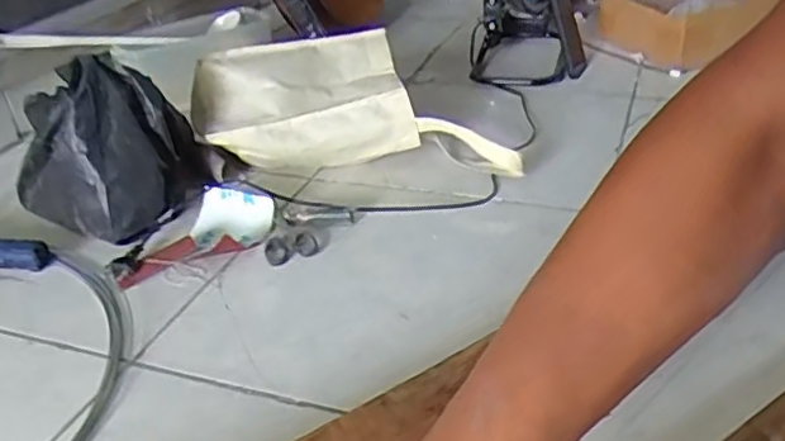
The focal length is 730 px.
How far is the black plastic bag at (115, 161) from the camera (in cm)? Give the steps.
Opposite edges: (17, 179), (213, 179)
Real size ≈ 24.3 cm
Apparent size = 213 - 17 = 196 px
Distance from the camera = focal length · real size / apparent size = 730 · 24.3 / 196 = 90.5 cm
